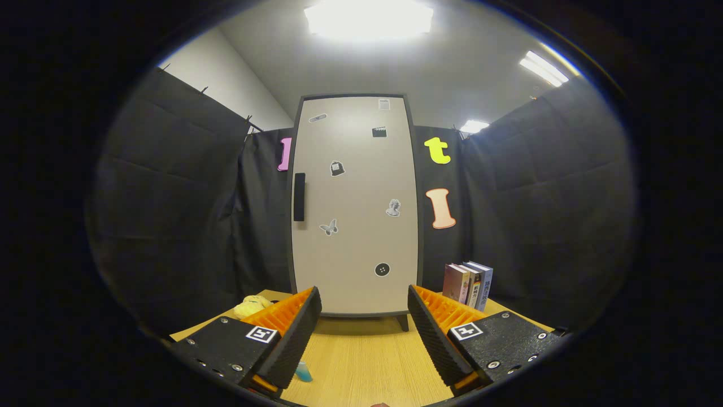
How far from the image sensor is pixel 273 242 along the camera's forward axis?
3.888ft

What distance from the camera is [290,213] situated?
1.573 feet

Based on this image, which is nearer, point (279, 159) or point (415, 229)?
point (415, 229)

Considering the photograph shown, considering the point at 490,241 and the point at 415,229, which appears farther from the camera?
the point at 490,241

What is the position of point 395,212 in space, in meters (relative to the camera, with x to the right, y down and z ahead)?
(0.078, 0.004, 0.489)

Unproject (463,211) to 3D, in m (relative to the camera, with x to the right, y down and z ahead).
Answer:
(0.697, 0.002, 1.196)

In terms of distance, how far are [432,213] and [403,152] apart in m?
0.843

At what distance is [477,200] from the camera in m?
1.057

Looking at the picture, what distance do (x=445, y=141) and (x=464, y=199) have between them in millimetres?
532

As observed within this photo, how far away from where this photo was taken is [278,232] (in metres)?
1.194

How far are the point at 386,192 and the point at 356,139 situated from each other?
0.205 m

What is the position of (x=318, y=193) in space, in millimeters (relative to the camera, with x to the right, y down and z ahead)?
(-130, -56, 493)

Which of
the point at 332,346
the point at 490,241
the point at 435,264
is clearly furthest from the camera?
the point at 435,264

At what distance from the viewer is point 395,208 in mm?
490

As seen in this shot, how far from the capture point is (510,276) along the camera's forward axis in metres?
0.705

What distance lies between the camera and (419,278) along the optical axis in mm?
466

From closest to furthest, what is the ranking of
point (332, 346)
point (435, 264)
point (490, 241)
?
point (332, 346), point (490, 241), point (435, 264)

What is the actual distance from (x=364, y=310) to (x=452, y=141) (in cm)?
142.1

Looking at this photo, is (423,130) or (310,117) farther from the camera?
(423,130)

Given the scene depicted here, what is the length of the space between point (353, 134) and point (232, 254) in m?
1.332

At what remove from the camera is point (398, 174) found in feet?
1.640

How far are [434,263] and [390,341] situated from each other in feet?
2.823

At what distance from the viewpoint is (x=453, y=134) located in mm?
1251
